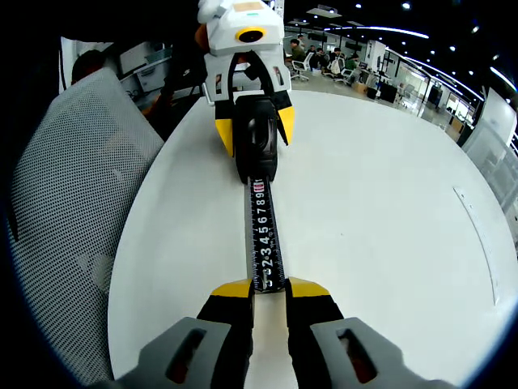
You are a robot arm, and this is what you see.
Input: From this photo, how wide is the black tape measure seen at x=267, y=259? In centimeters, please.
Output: 2.1 centimeters
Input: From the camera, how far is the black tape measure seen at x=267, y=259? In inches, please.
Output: 4.9 inches
